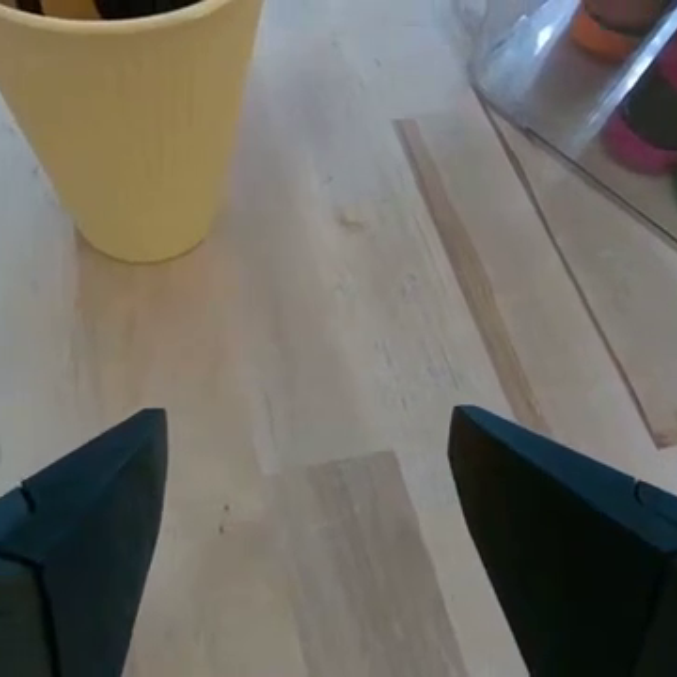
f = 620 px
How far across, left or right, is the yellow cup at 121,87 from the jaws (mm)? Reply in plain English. From here, 43 mm left.
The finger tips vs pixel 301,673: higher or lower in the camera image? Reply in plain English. In the camera image, the finger tips appear higher than pixel 301,673.
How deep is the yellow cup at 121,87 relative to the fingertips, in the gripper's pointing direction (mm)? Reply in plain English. 50 mm in the pointing direction.
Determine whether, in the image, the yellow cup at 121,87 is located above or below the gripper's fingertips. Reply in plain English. The yellow cup at 121,87 appears above the gripper's fingertips in the image.
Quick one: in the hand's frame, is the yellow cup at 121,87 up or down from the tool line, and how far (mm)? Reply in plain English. I'd say 60 mm up.
